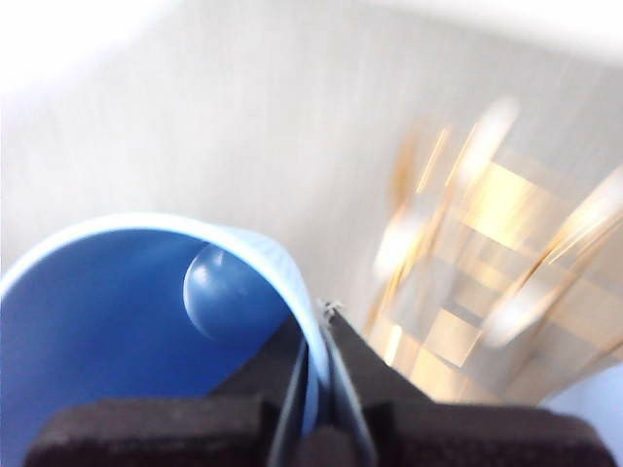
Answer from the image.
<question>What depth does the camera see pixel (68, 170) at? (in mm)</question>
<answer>Roughly 567 millimeters.</answer>
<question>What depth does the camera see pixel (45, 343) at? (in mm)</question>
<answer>Roughly 126 millimeters.</answer>
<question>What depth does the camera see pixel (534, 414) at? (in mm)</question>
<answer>Roughly 58 millimeters.</answer>
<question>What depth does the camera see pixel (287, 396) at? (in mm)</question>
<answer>Roughly 83 millimeters.</answer>
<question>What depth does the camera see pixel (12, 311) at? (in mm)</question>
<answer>Roughly 116 millimeters.</answer>
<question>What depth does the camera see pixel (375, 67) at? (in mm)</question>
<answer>Roughly 562 millimeters.</answer>
